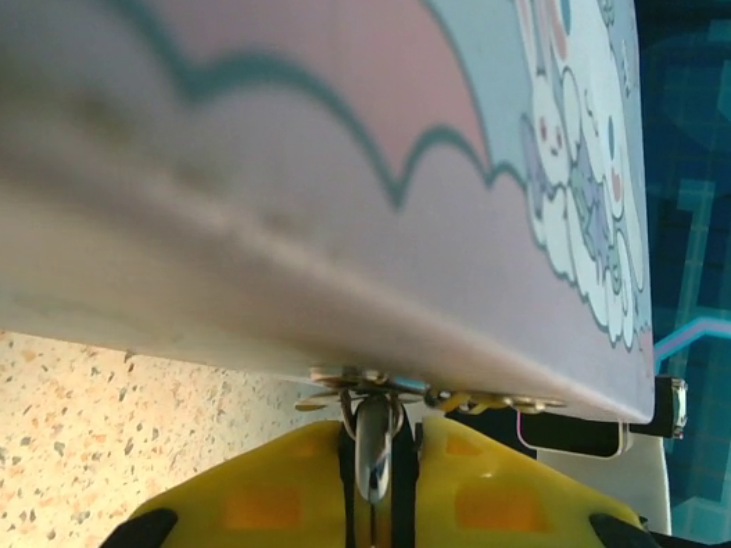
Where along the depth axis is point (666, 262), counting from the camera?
It's about 58.6cm away.

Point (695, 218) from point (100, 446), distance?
My estimate is 61.8cm.

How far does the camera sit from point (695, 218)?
I'd estimate 57.4cm.

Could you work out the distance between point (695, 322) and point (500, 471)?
Best guess: 60.9cm.

